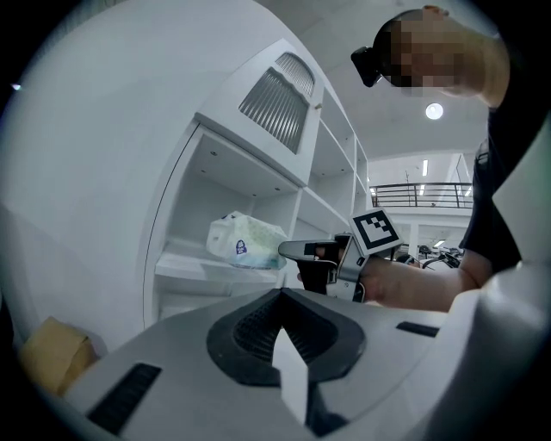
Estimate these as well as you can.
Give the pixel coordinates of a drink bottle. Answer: Not in the image.
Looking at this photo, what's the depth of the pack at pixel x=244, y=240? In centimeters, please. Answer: Approx. 20.2 centimetres.
